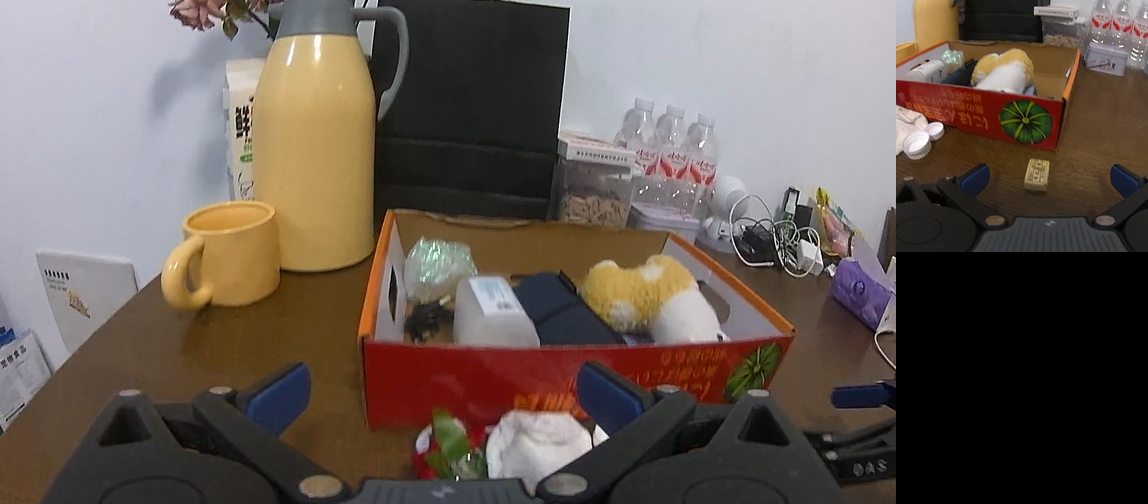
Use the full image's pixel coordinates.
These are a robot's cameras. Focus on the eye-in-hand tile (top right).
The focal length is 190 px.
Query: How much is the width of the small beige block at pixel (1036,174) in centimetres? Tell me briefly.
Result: Maybe 2.3 centimeters.
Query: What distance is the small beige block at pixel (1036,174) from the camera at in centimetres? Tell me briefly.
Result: Roughly 17.8 centimeters from the viewpoint.
